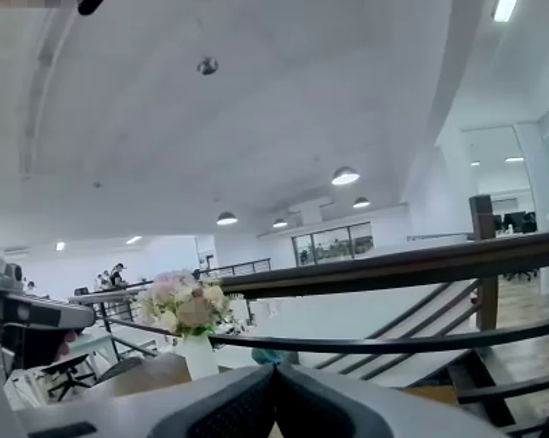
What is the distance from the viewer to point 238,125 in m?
3.60

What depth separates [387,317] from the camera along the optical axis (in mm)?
1544

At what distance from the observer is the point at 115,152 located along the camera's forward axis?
10.695 ft

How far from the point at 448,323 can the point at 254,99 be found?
370.7 centimetres

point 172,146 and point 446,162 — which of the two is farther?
point 172,146

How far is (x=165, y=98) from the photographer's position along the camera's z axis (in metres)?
2.65

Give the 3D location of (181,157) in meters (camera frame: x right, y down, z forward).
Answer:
(-1.890, -1.315, 4.087)

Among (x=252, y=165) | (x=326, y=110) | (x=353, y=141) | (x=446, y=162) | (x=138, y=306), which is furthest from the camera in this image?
(x=252, y=165)

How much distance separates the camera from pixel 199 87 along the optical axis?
2.66 metres

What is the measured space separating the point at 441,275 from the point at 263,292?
46.1cm

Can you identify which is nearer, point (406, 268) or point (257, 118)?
point (406, 268)

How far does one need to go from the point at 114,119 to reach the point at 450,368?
5.01 metres

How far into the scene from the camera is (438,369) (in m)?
1.14

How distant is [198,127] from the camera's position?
343.7 cm

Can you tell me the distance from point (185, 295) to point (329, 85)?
3.49 meters

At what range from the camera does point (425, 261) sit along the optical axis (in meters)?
0.37

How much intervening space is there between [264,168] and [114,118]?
130.58 inches

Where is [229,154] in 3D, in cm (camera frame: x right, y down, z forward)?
(-96.1, -139.2, 439.1)

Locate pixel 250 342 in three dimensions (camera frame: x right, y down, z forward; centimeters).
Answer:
(-8.3, 41.1, 60.3)

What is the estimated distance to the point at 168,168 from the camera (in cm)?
425.2

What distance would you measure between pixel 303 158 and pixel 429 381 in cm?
470.9

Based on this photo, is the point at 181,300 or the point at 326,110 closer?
the point at 181,300

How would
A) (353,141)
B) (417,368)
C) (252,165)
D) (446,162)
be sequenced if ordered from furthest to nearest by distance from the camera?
(252,165) → (353,141) → (446,162) → (417,368)
